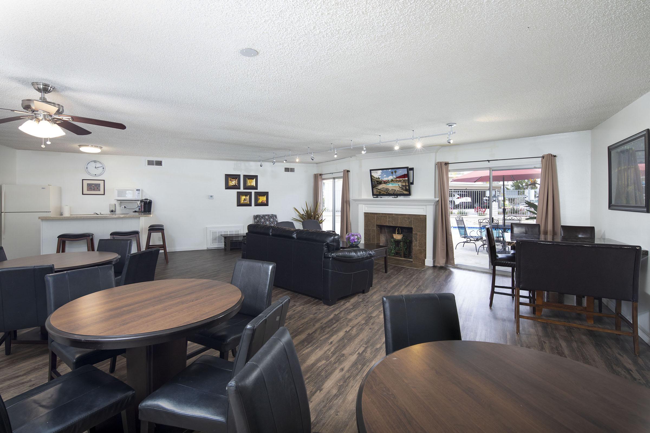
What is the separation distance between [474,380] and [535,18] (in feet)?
7.14

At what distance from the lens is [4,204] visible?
19.2 ft

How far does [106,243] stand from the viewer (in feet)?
13.3

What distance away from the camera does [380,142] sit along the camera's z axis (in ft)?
19.8

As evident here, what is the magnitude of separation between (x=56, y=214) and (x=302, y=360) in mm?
7321

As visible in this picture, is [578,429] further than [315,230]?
No

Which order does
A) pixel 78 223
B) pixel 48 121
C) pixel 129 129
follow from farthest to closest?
1. pixel 78 223
2. pixel 129 129
3. pixel 48 121

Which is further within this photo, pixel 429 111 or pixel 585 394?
pixel 429 111

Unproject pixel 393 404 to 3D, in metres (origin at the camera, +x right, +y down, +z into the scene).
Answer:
(0.22, 0.61, 0.97)

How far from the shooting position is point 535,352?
1309 mm

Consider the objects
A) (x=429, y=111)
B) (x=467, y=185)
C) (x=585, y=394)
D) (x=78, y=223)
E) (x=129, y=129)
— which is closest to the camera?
(x=585, y=394)

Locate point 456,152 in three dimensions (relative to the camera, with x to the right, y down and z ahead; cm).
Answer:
(276, -133, 629)

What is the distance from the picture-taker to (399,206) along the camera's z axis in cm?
687

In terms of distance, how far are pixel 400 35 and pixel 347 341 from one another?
2681 mm

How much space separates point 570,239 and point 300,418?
441 centimetres

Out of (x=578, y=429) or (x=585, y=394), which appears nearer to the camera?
(x=578, y=429)

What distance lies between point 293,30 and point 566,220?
546 centimetres

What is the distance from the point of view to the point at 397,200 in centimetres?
684

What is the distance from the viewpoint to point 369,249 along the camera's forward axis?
5246 mm

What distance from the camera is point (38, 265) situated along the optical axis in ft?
8.35

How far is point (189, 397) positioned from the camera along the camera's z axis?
1.42 metres

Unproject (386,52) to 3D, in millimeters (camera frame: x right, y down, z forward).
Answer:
(485, -1289, 2367)

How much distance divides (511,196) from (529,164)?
2.13ft
